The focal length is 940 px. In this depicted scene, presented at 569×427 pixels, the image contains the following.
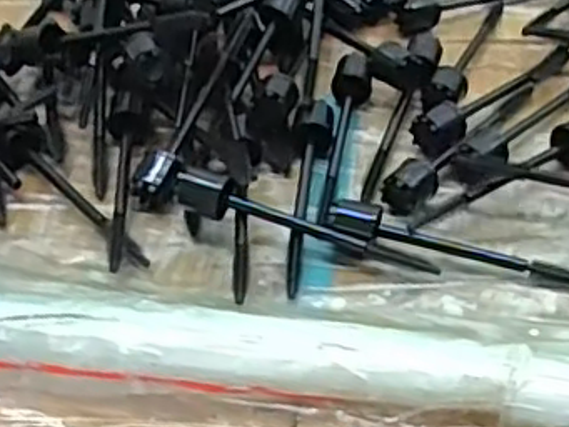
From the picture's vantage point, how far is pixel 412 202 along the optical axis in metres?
0.31

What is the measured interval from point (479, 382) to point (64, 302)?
120mm

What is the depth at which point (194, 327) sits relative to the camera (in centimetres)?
26.1

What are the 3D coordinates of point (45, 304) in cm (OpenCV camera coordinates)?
(-6.8, 2.6, 27.3)

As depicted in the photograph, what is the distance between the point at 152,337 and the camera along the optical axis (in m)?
0.26

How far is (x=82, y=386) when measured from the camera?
261 mm

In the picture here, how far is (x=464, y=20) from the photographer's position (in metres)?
0.41

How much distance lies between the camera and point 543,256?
30.1 centimetres

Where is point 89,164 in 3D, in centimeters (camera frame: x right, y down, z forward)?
(-6.9, -1.7, 34.2)

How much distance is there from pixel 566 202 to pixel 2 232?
191mm

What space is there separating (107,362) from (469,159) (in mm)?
139

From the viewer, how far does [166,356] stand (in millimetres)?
258

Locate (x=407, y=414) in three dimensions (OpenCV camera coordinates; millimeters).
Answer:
(33, 53, 246)

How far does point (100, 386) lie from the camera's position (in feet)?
0.85

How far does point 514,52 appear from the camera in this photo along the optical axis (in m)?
0.39

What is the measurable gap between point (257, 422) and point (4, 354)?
74mm
